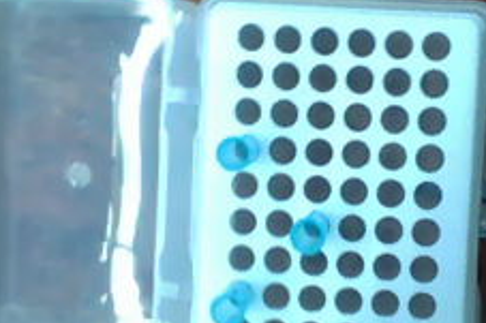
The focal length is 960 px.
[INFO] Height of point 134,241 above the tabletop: 0.0 centimetres
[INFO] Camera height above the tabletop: 32.7 centimetres
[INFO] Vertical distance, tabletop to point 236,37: 5.7 centimetres
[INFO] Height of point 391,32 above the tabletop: 5.7 centimetres
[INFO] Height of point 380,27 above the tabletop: 5.7 centimetres
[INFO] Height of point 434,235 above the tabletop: 5.8 centimetres
